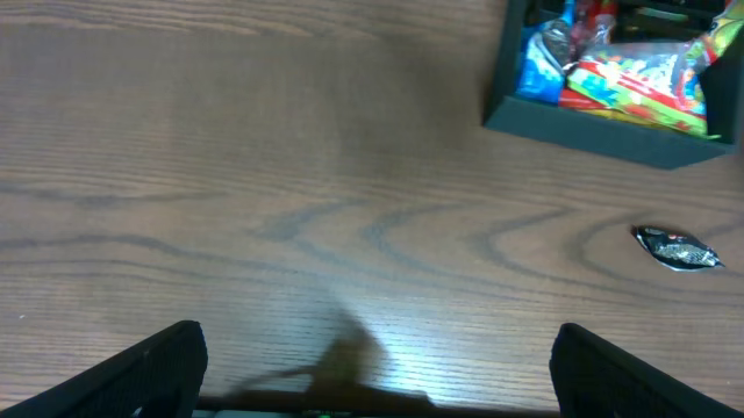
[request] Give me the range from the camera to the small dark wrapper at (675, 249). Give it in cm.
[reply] 37.0 centimetres
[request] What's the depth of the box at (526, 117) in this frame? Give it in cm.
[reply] 35.2 centimetres
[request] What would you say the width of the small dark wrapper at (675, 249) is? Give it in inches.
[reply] 1.5 inches
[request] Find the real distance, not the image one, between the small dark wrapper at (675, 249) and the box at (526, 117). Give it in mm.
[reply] 201 millimetres
